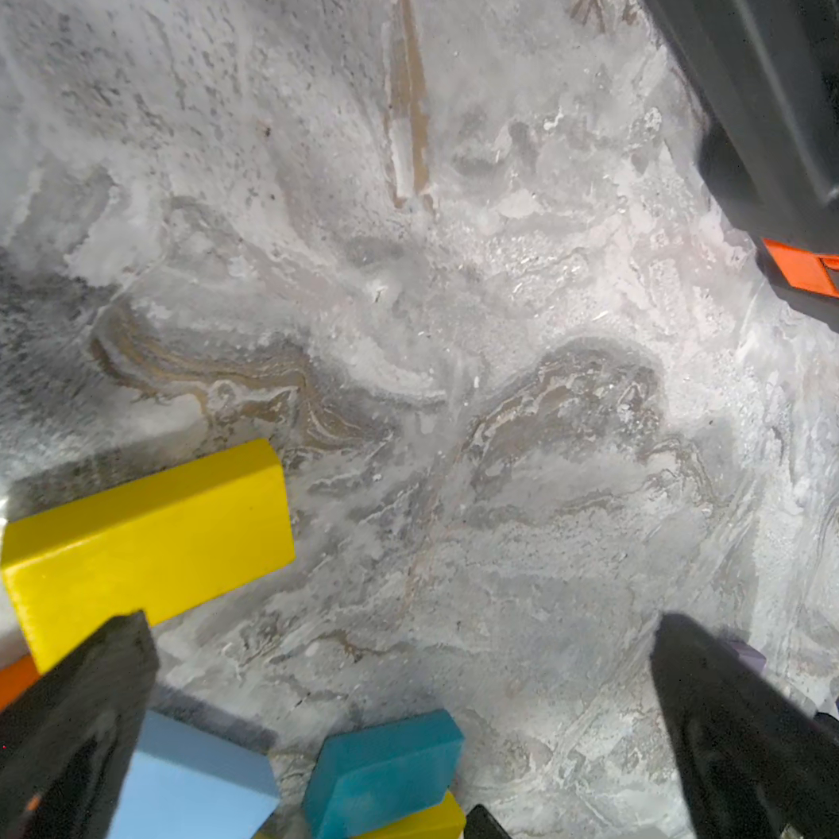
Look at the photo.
Q1. The yellow block @ (145,547) closer than 30 mm to the fingertips? True or false?
A1. False

